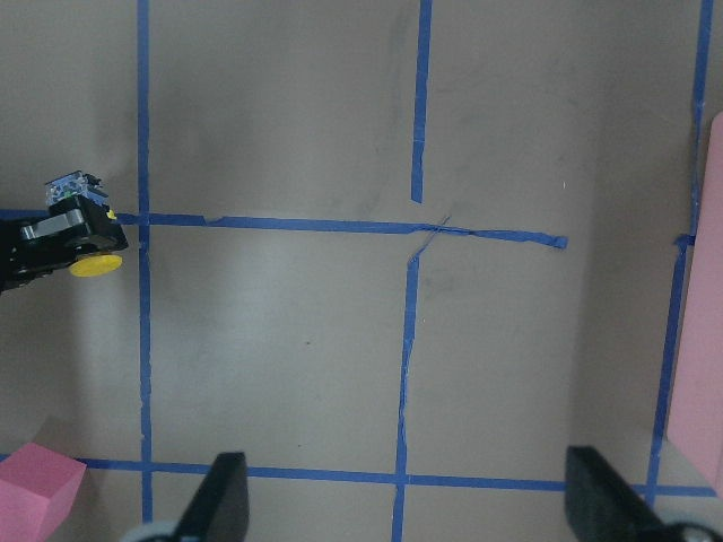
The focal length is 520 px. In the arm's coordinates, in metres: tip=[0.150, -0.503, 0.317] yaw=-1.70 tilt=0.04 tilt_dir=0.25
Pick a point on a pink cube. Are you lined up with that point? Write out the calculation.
Pink cube: pixel (41, 479)
Where the gripper would land: (385, 313)
Offset right in the picture ≈ -0.311 m
Offset up in the picture ≈ -0.138 m
Picture right, in the arm's axes = (cos(yaw), sin(yaw)) = (cos(-1.70), sin(-1.70)) = (-0.129, -0.992)
Picture up, in the arm's axes = (-sin(yaw), cos(yaw)) = (0.992, -0.129)
Move = offset right × picture right + offset up × picture up = -0.311 × (-0.129, -0.992) + (-0.138) × (0.992, -0.129) = (-0.097, 0.326) m
Target = tip + move = (0.150, -0.503) + (-0.097, 0.326) = (0.053, -0.177) m
Distance to move = √((-0.097)² + 0.326²) = 0.340 m
Lined up (within 0.02 m)? 0.340 ≥ 0.02, so no
